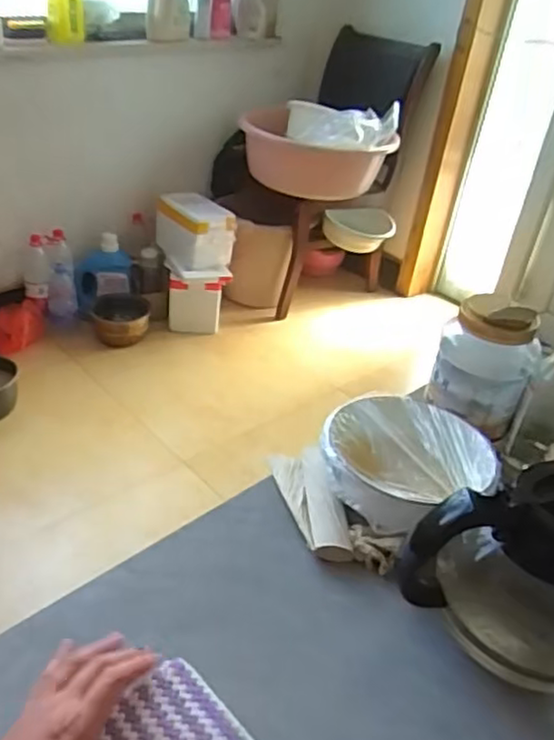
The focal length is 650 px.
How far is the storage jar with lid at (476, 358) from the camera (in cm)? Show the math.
Edges: (512, 300), (458, 416)
True size: about 15.0 cm
Apparent size = sqrt((512 - 458)^2 + (416 - 300)^2) = 128 px
Distance from the camera = focal length * true size / apparent size = 650 * 15.0 / 128 = 76.2 cm
